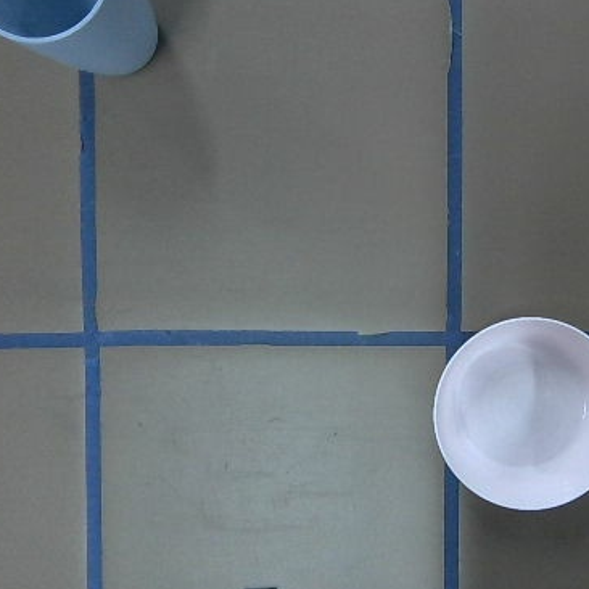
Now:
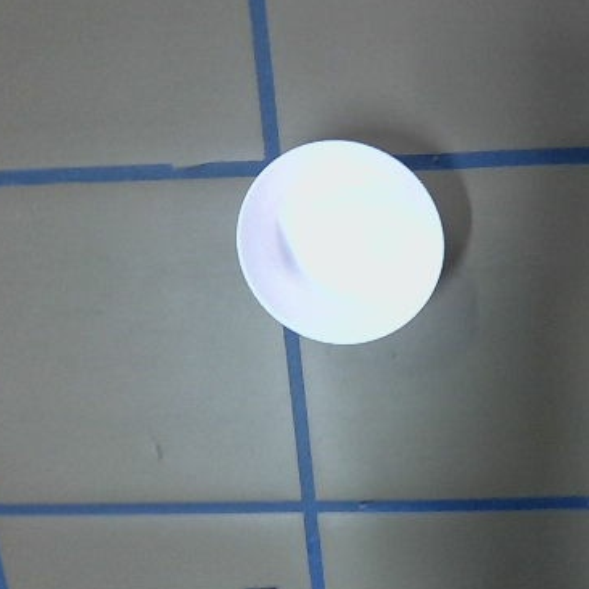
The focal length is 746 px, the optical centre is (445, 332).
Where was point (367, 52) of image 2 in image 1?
[549, 242]
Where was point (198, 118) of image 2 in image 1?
[388, 291]
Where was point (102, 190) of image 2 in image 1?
[285, 353]
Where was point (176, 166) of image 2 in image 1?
[360, 334]
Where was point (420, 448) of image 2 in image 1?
out of view
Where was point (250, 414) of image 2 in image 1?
[401, 582]
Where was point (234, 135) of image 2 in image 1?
[419, 308]
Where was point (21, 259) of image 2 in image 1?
[192, 416]
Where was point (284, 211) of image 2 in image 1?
[461, 380]
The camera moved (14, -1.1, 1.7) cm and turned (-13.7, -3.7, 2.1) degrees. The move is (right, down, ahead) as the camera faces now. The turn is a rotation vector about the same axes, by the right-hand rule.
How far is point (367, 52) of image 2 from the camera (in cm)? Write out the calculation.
Same point in image 1: (549, 242)
Lens distortion: small
Corrected for the turn = (549, 242) rotated by (13.7, 3.7, -2.1) degrees = (600, 45)
Shift in x = 600 - 367 = 233 px
Pixels from centre = 600 - 445 = 155 px
Depth = (focal length * move right - pixels from centre * move ahead) / shift = (746 * 14 - 155 * 1.7) / 233 = (10444 - 263.5) / 233 = 10180.5 / 233 = 43.7 cm
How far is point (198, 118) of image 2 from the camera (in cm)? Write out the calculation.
Same point in image 1: (388, 291)
Lens distortion: small
Corrected for the turn = (388, 291) rotated by (13.7, 3.7, -2.1) degrees = (430, 108)
Shift in x = 430 - 198 = 232 px
Pixels from centre = 430 - 445 = -15 px
Depth = (focal length * move right - pixels from centre * move ahead) / shift = (746 * 14 - (-15) * 1.7) / 232 = (10444 - (-25.5)) / 232 = 10469.5 / 232 = 45.1 cm
